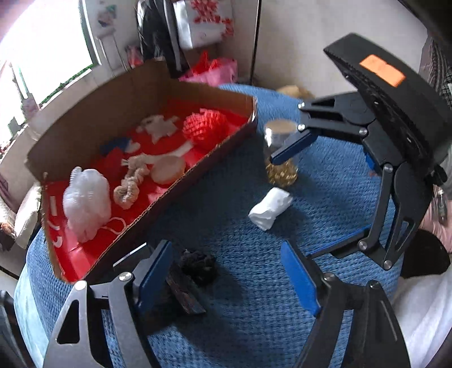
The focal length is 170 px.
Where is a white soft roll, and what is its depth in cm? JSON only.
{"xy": [270, 208], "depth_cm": 18.3}
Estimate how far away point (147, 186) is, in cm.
23.4
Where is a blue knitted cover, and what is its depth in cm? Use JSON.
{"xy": [240, 311], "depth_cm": 14.5}
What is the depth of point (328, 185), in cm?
21.7
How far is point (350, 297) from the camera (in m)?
0.054
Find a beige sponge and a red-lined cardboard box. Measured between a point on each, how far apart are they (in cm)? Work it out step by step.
Beige sponge: pixel (168, 170), depth: about 23.9 cm
Red-lined cardboard box: pixel (113, 107), depth: about 27.8 cm
Difference across the image: about 22.0 cm
Depth difference = 27.8 - 23.9 = 3.9 cm
Total distance = sqrt(difference across the image^2 + depth difference^2) = sqrt(22.0^2 + 3.9^2) = 22.3 cm
